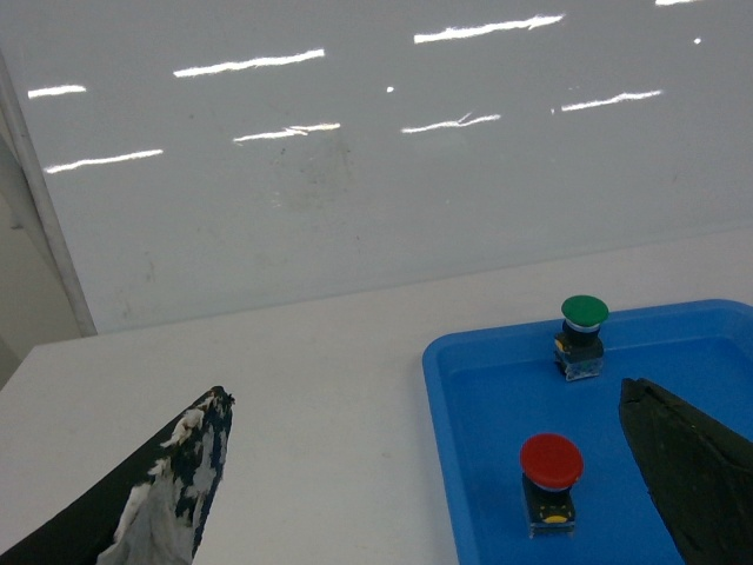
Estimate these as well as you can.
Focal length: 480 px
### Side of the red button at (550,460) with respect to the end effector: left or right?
right

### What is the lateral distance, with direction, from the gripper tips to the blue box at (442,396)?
right 3.7 centimeters

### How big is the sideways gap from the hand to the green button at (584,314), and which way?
right 15.5 centimeters

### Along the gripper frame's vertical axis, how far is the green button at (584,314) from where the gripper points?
down 15.0 centimeters

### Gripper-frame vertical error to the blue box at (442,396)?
down 21.0 centimeters

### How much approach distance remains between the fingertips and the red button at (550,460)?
12.3 centimeters

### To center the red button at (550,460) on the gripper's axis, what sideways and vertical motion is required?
right 9.0 centimeters; down 16.9 centimeters

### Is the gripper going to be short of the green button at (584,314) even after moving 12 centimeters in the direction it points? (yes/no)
yes

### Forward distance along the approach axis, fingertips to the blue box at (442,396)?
22.5 centimeters

